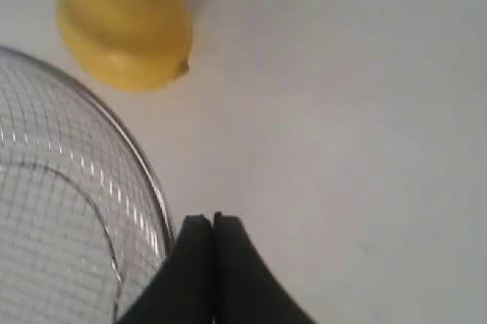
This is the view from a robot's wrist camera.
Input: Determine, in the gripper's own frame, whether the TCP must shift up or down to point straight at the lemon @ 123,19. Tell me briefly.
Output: Move the gripper up.
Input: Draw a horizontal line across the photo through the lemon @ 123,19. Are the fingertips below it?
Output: Yes.
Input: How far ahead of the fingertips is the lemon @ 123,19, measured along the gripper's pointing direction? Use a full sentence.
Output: Along the tool axis, the lemon @ 123,19 sits beyond the tool tip by 0.107 m.
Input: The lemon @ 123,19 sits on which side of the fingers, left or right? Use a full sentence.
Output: The lateral correction needed for the lemon @ 123,19 is to the left.
